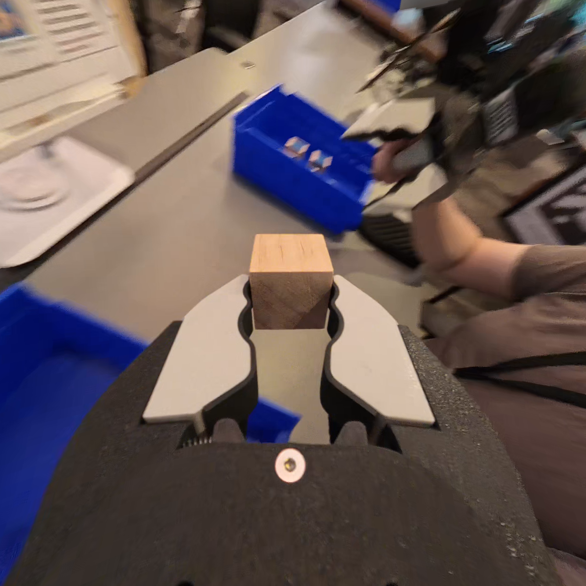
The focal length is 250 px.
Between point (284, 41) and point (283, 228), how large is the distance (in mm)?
1000

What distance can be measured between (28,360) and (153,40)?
267.1 cm

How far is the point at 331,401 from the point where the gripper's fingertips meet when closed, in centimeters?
8.3

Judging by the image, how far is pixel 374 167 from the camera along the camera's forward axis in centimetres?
31.8

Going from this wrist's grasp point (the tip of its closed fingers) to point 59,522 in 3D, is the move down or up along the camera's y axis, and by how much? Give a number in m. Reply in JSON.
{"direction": "down", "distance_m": 0.049}

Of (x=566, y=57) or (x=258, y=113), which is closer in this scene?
(x=566, y=57)

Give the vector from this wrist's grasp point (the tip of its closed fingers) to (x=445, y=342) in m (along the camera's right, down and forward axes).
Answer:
(0.287, 0.101, 0.317)

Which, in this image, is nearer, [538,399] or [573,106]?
[573,106]

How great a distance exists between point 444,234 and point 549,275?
159mm

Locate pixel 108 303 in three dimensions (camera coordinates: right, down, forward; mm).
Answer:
(-239, 14, 318)

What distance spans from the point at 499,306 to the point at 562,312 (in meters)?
1.831

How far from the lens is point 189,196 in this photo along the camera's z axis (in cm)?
44.2

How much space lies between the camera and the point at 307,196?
0.480 m

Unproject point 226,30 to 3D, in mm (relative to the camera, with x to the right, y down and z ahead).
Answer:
(-264, -1039, 974)

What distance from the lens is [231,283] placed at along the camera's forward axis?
0.117 meters

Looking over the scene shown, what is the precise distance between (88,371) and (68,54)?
1.096ft

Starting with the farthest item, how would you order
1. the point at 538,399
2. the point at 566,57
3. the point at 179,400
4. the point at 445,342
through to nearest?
the point at 445,342 > the point at 538,399 > the point at 566,57 > the point at 179,400

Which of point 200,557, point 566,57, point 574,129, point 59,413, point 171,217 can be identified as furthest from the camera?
point 574,129

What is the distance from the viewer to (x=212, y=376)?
0.071 meters

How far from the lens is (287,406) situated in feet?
1.111

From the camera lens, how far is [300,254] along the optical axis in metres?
0.122

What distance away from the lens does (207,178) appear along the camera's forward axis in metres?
0.476

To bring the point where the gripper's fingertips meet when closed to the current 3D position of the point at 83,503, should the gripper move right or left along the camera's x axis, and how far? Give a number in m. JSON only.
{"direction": "left", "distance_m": 0.039}

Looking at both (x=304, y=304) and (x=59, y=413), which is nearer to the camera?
(x=304, y=304)

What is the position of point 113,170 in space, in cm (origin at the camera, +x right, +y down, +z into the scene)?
(-29.6, -20.3, 40.7)

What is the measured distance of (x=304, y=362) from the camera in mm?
376
